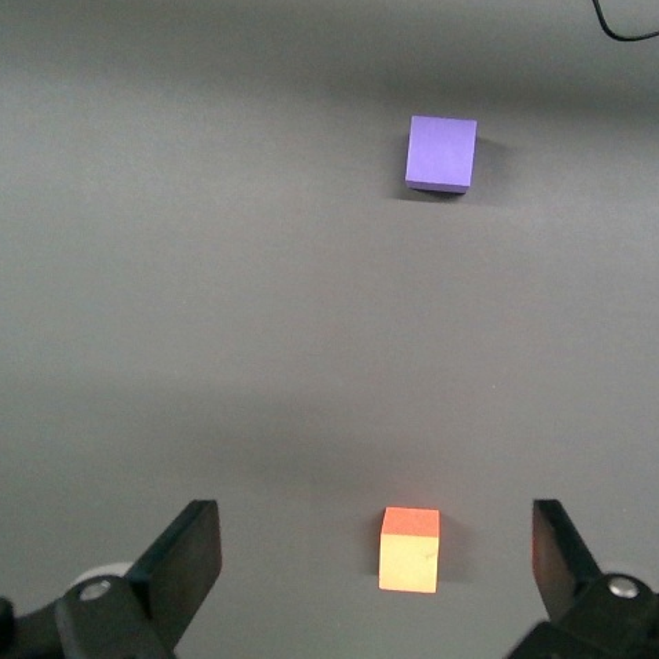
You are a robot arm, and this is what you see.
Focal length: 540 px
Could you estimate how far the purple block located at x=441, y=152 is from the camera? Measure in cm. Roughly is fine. 50cm
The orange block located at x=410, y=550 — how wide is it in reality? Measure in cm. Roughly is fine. 6cm
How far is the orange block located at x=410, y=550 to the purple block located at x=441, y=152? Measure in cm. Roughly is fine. 40cm
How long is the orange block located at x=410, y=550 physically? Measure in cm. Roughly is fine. 9cm
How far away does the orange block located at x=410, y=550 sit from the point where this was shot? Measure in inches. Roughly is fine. 22in
